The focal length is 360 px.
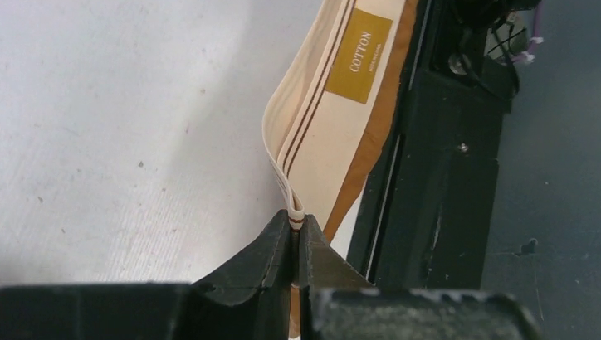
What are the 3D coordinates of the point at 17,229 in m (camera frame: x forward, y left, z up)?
(0.308, 0.242, -0.051)

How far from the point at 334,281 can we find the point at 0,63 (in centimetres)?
38.9

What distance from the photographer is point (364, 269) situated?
0.38 meters

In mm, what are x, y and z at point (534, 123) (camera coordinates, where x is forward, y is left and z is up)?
(468, -311, 62)

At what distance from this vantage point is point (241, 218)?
35.6cm

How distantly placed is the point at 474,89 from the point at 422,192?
15.7 cm

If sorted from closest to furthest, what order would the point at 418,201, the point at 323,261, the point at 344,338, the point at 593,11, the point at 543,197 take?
the point at 344,338, the point at 323,261, the point at 418,201, the point at 543,197, the point at 593,11

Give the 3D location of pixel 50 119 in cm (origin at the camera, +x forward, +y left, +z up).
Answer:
(32.8, 22.6, 4.6)

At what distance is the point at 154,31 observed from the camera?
1.199 ft

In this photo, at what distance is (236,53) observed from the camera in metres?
0.38

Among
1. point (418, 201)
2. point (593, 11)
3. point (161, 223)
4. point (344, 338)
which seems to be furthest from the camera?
point (593, 11)

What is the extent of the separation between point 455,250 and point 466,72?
0.22 meters

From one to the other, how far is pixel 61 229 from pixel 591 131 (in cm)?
65.5

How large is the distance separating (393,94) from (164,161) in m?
0.23

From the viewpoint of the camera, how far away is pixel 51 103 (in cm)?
33.1

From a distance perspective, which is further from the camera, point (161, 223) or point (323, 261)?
point (161, 223)

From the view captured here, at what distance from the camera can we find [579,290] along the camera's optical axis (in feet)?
1.45

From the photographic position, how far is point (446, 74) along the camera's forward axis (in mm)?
443

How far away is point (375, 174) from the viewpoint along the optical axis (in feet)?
1.32

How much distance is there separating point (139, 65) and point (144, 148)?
82 mm

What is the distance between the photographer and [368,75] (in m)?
0.20

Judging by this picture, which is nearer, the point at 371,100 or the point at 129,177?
the point at 371,100

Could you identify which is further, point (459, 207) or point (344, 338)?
point (459, 207)
